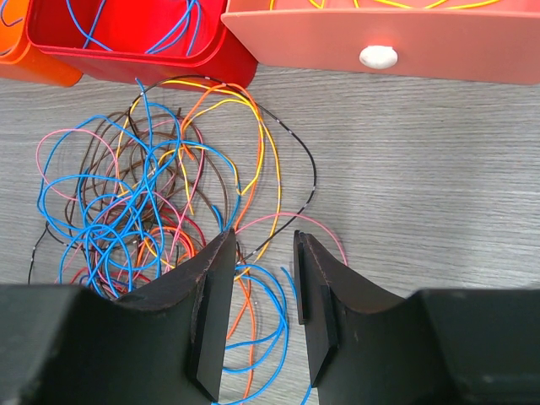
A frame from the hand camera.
For the fingertips to be even with the red tray at pixel (130, 25), the arm must advance 0.235 metres.
Relative to my fingers, the orange tray at pixel (25, 63) is on my left.
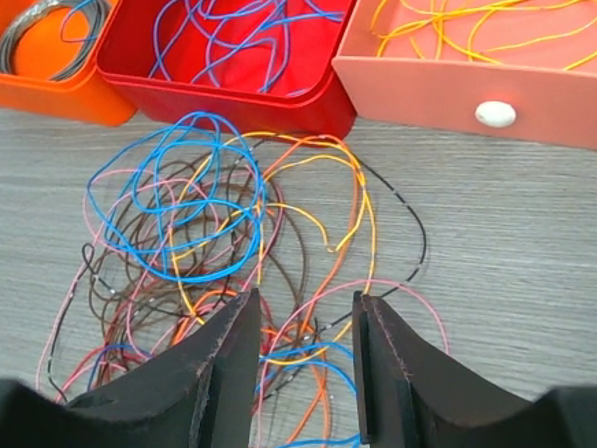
For the fingertips to be even with the grey coil, the arm must advance 0.387 metres.
Relative to my fingers, the grey coil is on my left.
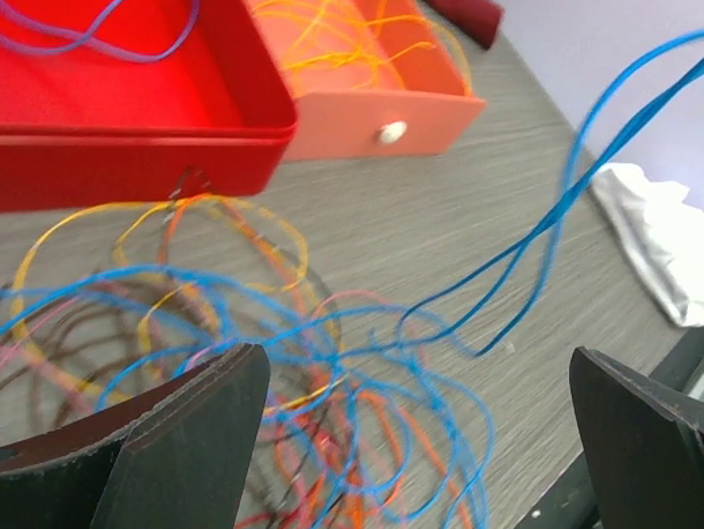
For the fingertips to be even with the red tray at pixel (97, 127), the arm must advance 0.133 metres.
Relative to my fingers, the red tray at pixel (97, 127) is on my left.
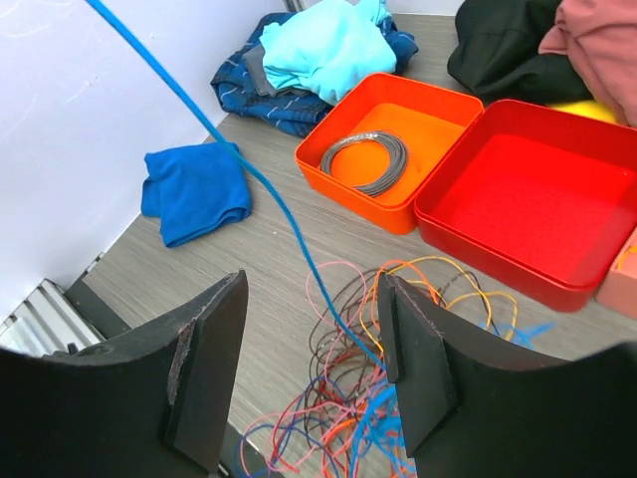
For the fingertips to be even with the grey coil, the arm must advance 0.362 metres.
Relative to my fingers, the grey coil is on my right.
